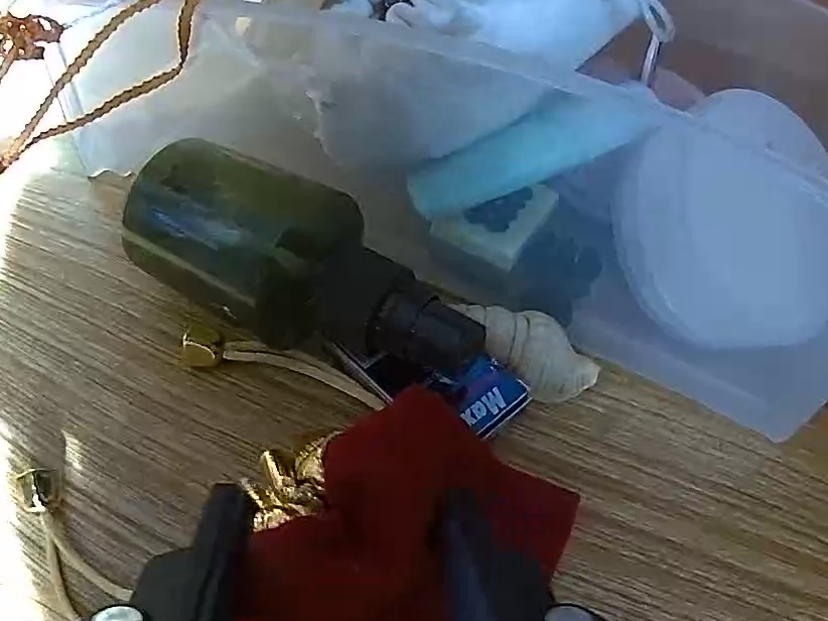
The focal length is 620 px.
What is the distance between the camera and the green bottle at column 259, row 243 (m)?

0.135

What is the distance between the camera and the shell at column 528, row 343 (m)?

0.142

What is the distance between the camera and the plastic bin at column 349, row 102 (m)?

0.134

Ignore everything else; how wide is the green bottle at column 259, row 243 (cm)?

3.9

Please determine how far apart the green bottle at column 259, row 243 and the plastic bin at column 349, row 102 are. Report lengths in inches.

1.5

